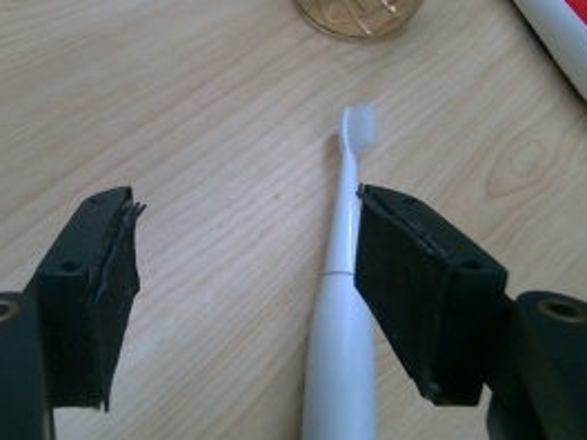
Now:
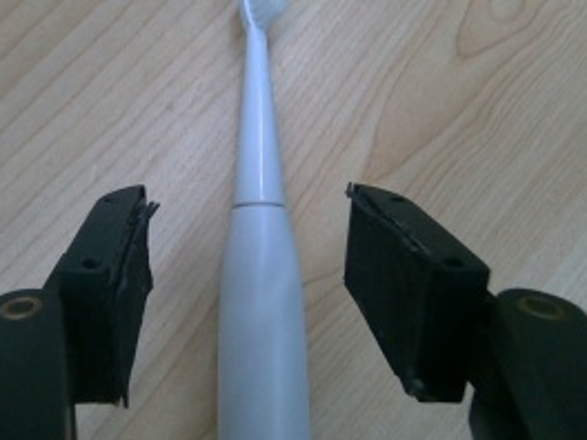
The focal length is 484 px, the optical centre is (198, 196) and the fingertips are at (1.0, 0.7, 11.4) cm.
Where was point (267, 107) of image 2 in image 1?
[353, 207]
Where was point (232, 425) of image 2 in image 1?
[317, 438]
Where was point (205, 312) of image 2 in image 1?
[294, 352]
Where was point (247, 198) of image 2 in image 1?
[335, 269]
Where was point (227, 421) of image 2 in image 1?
[312, 433]
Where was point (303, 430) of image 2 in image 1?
[372, 438]
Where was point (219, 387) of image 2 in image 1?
[304, 408]
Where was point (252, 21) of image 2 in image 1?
[347, 146]
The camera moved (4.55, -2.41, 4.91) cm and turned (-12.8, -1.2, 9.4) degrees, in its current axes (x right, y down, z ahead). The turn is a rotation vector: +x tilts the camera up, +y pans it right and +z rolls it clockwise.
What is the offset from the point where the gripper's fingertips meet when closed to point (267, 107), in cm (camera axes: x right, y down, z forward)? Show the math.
Match in image 1: (353, 207)
Lens distortion: small
Without the rotation = (353, 207) rotated by (12.8, 1.2, -9.4) degrees = (359, 70)
Shift in x = 359 - 267 = 92 px
Pixels from centre = 359 - 198 = 161 px
Depth = (focal length * move right - pixels from centre * move ahead) / shift = (484 * 4.55 - 161 * 4.91) / 92 = (2202.2 - 790.51) / 92 = 1411.69 / 92 = 15.3 cm
Right of the camera = (x - centre x) * depth / focal length = (267 - 198) * 15.3 / 484 = 2.2 cm
Down from the camera = (y - centre y) * depth / focal length = (107 - 196) * 15.3 / 484 = -2.8 cm
Offset = (right, down, depth) - fingertips = (2.2, -2.8, 15.3) - (1.0, 0.7, 11.4) = (1.2, -3.5, 3.9) cm
Would the fingertips close on that exact spot? no
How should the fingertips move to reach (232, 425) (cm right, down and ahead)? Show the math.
Match in image 1: (317, 438)
Lens distortion: small
Without the rotation = (317, 438) rotated by (12.8, 1.2, -9.4) degrees = (345, 295)
Shift in y = 295 - 425 = -130 px
Pixels from centre = 295 - 196 = 99 px
Depth = (focal length * move down - pixels from centre * move ahead) / shift = (484 * (-2.41) - 99 * 4.91) / (-130) = (-1166.44 - 486.09) / (-130) = -1652.53 / (-130) = 12.7 cm
Right of the camera = (x - centre x) * depth / focal length = (232 - 198) * 12.7 / 484 = 0.9 cm
Down from the camera = (y - centre y) * depth / focal length = (425 - 196) * 12.7 / 484 = 6.0 cm
Offset = (right, down, depth) - fingertips = (0.9, 6.0, 12.7) - (1.0, 0.7, 11.4) = (-0.1, 5.3, 1.3) cm
Would the fingertips close on that exact spot? no
